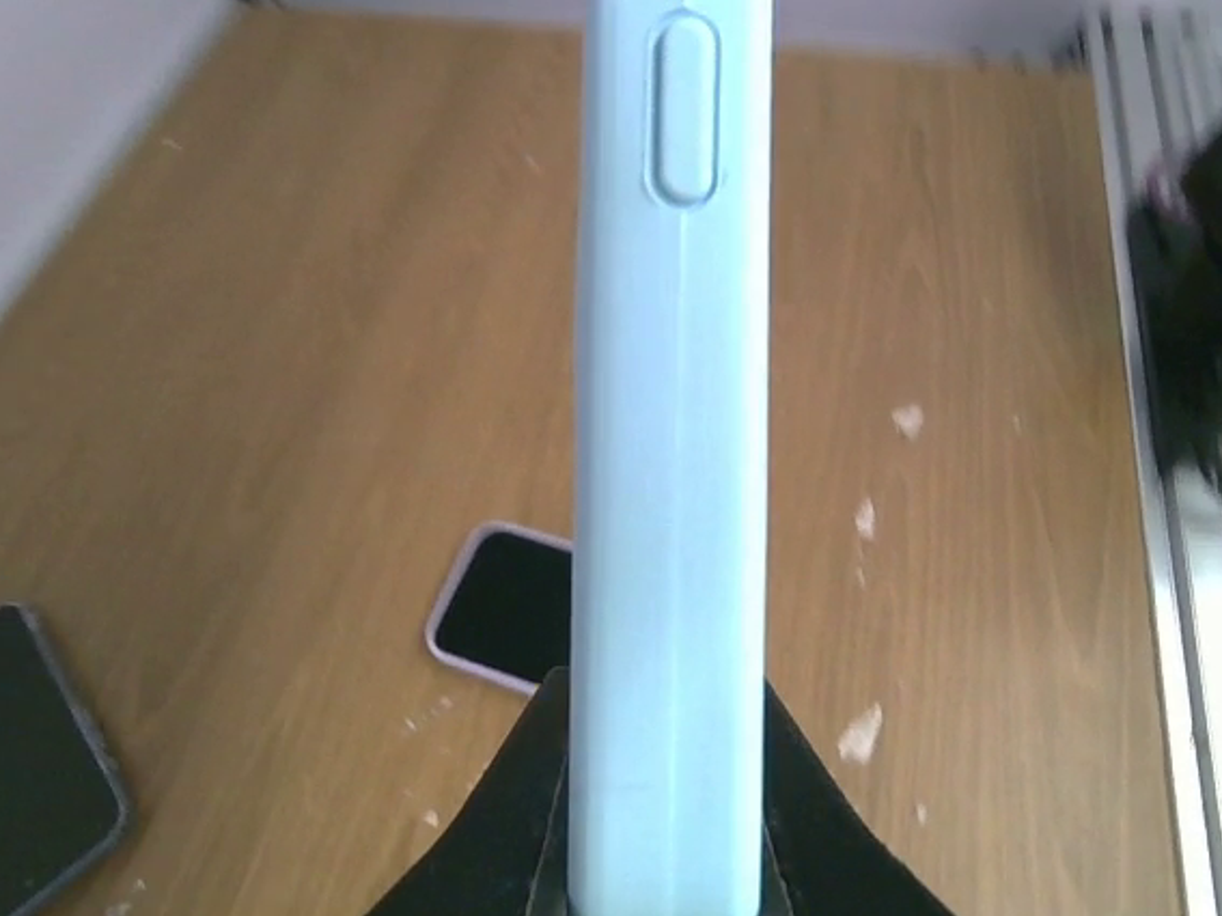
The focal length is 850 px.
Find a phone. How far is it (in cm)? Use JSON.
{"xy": [498, 617], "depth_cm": 41.5}
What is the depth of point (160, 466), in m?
0.48
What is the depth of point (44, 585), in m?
0.45
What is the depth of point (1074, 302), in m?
0.51
